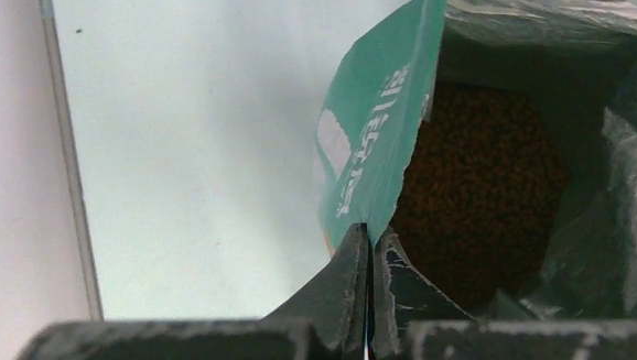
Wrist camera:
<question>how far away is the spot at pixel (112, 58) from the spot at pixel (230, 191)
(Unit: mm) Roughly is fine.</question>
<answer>202</answer>
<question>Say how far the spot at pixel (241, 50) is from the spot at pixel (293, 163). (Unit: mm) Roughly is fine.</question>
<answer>137</answer>
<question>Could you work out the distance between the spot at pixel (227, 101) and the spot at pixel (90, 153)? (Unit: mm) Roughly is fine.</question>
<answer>167</answer>
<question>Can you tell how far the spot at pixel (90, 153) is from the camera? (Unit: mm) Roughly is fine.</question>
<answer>563</answer>
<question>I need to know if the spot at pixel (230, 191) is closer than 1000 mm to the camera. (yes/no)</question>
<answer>yes</answer>
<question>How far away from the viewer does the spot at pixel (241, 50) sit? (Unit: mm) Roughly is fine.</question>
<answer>530</answer>
